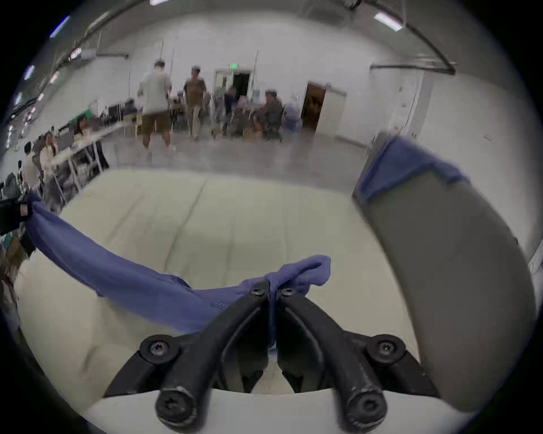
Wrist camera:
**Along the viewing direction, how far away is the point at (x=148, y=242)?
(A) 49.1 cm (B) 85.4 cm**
(A) 49.1 cm

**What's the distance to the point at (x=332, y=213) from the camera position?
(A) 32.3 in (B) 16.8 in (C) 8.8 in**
(A) 32.3 in

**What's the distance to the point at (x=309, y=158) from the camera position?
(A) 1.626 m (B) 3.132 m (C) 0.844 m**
(B) 3.132 m

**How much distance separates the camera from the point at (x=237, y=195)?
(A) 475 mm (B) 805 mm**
(B) 805 mm

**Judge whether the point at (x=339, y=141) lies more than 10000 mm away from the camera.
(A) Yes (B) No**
(B) No

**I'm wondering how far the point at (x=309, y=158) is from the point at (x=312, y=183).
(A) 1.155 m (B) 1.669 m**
(A) 1.155 m

